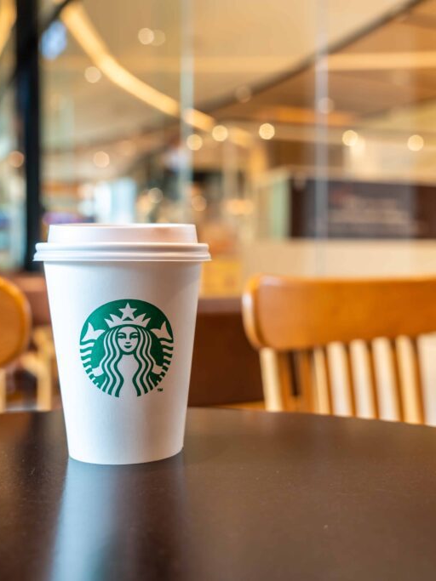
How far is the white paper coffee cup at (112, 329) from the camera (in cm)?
52.0
